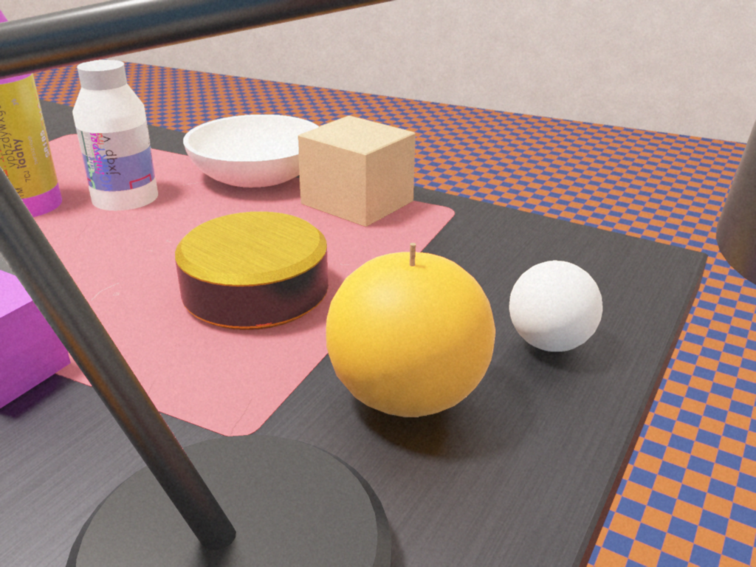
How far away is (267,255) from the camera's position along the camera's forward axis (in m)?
0.391

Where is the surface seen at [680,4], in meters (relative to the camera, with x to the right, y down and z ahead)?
(1.041, -0.959, 2.484)

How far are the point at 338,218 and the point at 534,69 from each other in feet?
8.153

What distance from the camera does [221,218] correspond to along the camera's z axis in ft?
1.412

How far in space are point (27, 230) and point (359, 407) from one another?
0.609ft

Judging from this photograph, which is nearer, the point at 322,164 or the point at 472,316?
the point at 472,316

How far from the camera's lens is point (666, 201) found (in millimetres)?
2156

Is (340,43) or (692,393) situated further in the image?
(340,43)

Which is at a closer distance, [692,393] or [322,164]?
[322,164]

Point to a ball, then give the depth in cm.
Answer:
(556, 306), 34.9 cm

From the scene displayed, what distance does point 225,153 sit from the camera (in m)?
0.596

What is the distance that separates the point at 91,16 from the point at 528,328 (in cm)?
25.6

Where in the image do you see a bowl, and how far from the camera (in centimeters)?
(248, 145), 60.8 centimeters

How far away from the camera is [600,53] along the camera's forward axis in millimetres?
2662

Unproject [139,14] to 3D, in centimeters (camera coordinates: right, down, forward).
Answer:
(-5.2, -5.9, 15.8)

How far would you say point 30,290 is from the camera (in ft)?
0.634

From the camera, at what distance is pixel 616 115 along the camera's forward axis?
107.92 inches

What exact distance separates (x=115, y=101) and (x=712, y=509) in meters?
1.067

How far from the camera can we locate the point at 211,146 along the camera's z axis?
0.590 m
